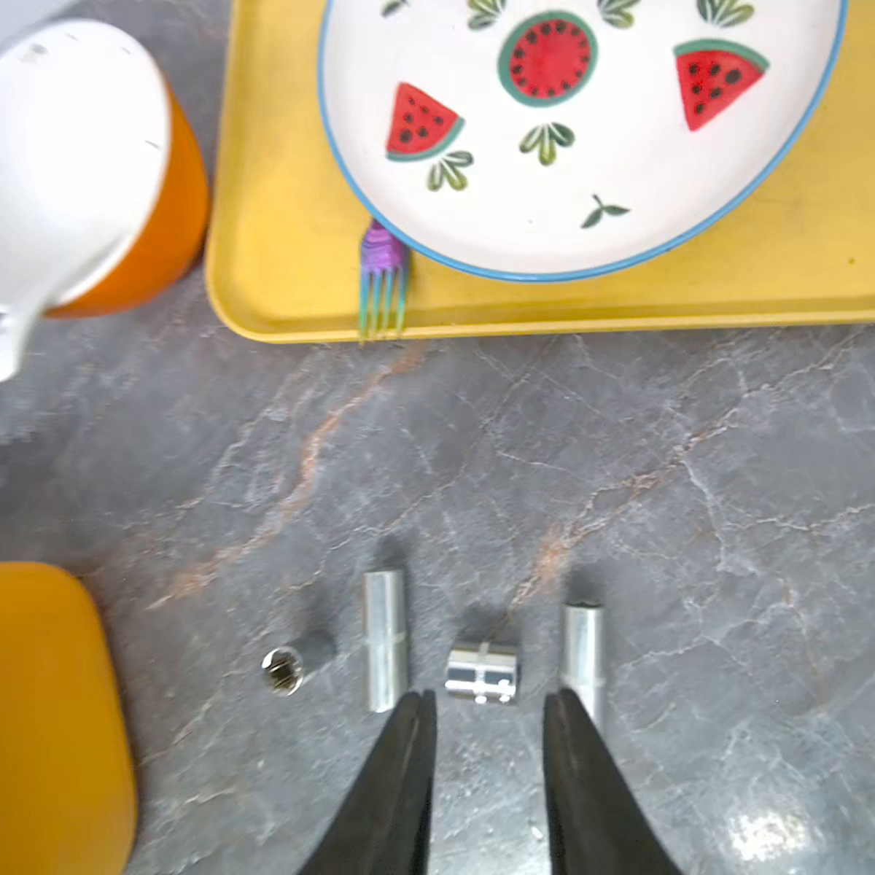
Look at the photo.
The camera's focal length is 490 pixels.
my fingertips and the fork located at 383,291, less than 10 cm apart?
No.
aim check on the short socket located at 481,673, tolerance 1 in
No.
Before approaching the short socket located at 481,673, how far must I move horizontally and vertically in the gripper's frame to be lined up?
Left 0.1 in and down 2.4 in.
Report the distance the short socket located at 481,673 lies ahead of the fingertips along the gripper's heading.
Roughly 2.3 in.
